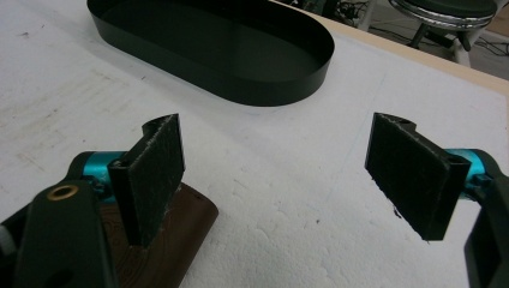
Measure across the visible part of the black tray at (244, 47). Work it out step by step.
True size ≈ 21.6 cm
Edges: (130, 52), (331, 52)
Size in pixels = 331 - 130 = 201 px
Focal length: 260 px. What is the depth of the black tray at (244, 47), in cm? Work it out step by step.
Depth = focal length * true size / size in pixels = 260 * 21.6 / 201 = 27.9 cm
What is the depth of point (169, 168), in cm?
9.8
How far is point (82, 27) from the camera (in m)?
0.313
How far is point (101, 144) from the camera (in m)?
0.205
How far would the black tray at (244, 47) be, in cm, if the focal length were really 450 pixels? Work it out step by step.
Depth = focal length * true size / size in pixels = 450 * 21.6 / 201 = 48.4 cm
